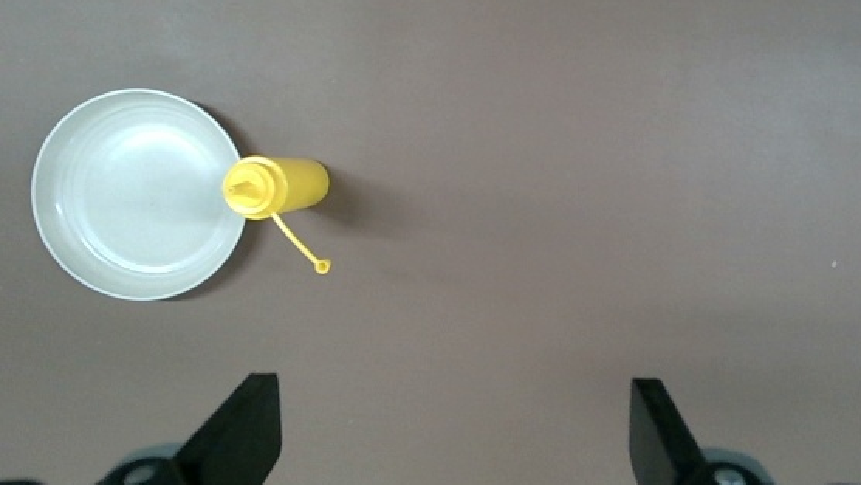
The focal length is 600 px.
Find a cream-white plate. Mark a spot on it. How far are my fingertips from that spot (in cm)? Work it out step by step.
Where the fingertips would meet: at (459, 391), depth ≈ 16.4 cm
Cream-white plate: at (135, 217), depth ≈ 57.3 cm
Forward = object depth - fingertip depth = 57.3 - 16.4 = 40.9 cm
Right of the fingertips ≈ -34.0 cm
Down from the fingertips ≈ -1.7 cm
Distance = √(forward² + right² + down²) = √(40.9² + (-34.0)² + (-1.7)²) = 53.2 cm
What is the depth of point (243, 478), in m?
0.129
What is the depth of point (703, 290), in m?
0.602
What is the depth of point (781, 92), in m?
0.599
